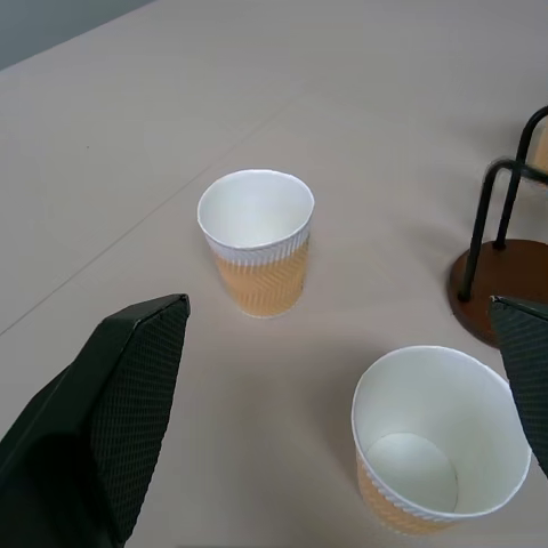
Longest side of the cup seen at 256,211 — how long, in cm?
9.6 centimetres

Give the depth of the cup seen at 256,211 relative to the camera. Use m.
0.305 metres

